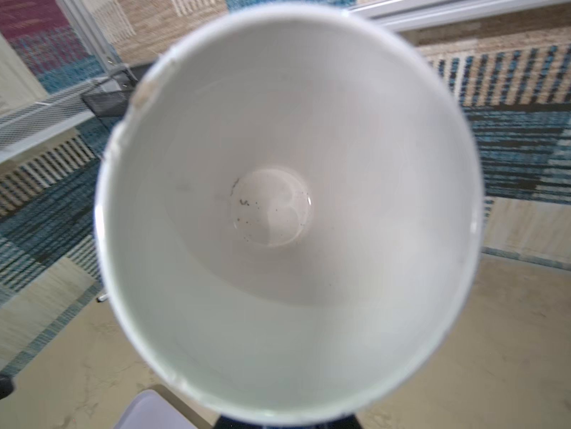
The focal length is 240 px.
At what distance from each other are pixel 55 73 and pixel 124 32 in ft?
0.608

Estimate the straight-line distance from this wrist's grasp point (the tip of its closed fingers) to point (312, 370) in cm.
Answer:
3.4

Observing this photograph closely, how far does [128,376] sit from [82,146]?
0.532 metres

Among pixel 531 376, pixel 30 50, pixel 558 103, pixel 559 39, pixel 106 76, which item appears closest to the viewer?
pixel 559 39

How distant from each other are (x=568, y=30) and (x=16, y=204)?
0.962 meters

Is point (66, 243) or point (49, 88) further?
point (66, 243)

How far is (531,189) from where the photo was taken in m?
0.362

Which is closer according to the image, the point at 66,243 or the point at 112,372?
the point at 112,372

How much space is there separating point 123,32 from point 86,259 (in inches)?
21.65

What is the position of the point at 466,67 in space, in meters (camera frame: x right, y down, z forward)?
(0.236, -0.179, 0.311)

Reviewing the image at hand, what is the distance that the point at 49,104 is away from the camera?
53.6cm

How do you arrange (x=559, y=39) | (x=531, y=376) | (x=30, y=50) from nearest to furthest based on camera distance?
(x=559, y=39) → (x=531, y=376) → (x=30, y=50)

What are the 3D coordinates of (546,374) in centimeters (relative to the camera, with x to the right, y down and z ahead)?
(33.9, 19.4, 31.5)

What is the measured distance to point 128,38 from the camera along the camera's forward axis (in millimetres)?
553

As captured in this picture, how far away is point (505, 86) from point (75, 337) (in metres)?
0.907

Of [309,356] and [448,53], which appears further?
[448,53]

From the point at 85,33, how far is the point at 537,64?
869 mm

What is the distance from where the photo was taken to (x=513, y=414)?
29.9 centimetres

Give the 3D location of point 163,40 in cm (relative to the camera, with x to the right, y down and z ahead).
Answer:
(-25.8, -34.5, 50.7)

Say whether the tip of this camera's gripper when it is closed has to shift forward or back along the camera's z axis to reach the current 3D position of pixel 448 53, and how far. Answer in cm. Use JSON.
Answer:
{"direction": "forward", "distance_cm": 21.5}

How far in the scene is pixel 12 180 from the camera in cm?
52.9

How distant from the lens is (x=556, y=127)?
0.306 metres

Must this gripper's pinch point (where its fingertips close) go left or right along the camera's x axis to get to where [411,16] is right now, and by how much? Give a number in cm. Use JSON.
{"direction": "right", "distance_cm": 14.1}

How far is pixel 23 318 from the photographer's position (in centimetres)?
58.1

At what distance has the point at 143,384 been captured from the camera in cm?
44.4

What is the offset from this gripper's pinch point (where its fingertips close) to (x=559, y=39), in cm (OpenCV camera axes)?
(29.8, -22.7, 16.4)

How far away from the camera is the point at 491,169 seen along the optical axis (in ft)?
1.227
